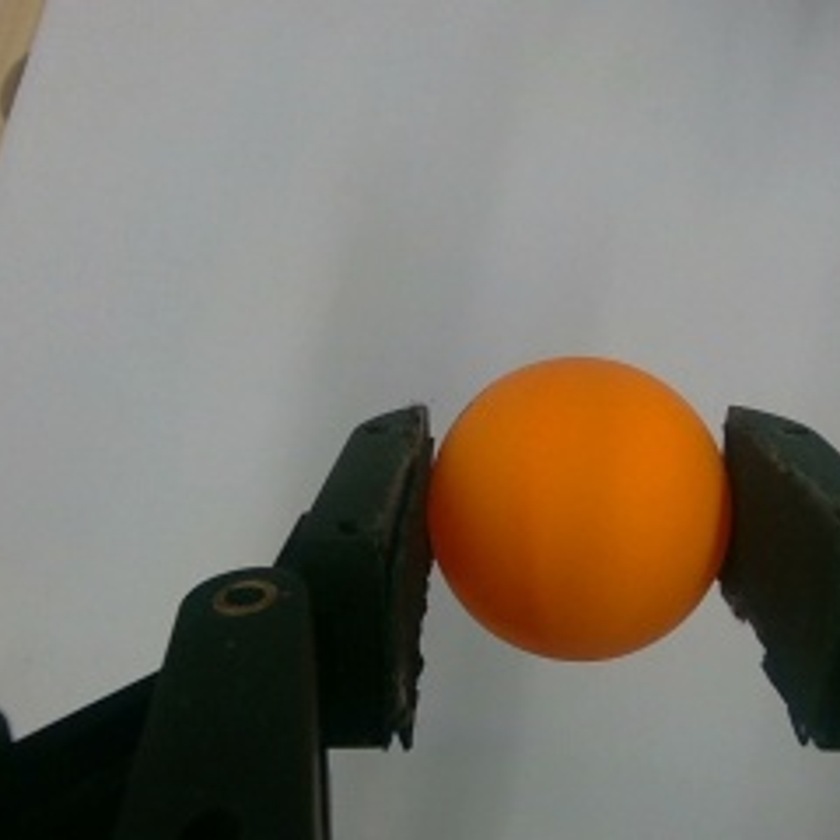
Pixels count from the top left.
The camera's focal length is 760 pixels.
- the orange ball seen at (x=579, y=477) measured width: 3.3 cm
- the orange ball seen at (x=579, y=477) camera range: 7.9 cm
